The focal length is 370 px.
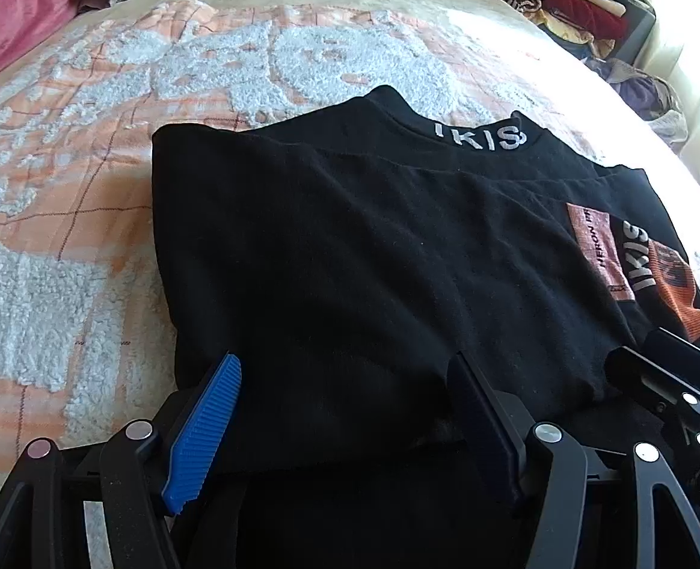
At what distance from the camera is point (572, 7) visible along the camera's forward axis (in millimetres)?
1038

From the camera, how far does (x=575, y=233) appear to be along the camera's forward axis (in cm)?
19.9

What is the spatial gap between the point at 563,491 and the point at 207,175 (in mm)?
163

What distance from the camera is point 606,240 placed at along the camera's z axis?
20.0 centimetres

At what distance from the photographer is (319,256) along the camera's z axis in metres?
0.14

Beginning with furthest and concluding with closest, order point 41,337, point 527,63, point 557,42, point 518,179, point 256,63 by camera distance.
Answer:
point 557,42, point 527,63, point 256,63, point 518,179, point 41,337

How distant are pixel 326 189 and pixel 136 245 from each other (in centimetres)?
9.4

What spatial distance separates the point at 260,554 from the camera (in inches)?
3.50

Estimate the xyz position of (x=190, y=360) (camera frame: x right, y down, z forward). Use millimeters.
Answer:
(-54, 26, 117)

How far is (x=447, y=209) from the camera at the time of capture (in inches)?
6.97

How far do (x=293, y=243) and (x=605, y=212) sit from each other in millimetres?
236

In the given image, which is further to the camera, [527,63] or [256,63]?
[527,63]

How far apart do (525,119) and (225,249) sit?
26.6 cm

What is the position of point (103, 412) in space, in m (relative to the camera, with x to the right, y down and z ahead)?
(-0.094, 0.051, 0.113)

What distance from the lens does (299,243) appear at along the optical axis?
140 millimetres

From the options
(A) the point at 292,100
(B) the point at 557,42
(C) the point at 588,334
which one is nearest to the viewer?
(C) the point at 588,334

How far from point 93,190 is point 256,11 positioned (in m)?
0.36

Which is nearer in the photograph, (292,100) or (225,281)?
(225,281)

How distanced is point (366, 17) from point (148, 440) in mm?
517

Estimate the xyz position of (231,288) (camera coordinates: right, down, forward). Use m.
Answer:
(-0.043, 0.002, 0.129)

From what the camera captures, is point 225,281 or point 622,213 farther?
point 622,213

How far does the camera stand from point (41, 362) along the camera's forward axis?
4.51 inches

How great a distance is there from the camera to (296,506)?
101 millimetres
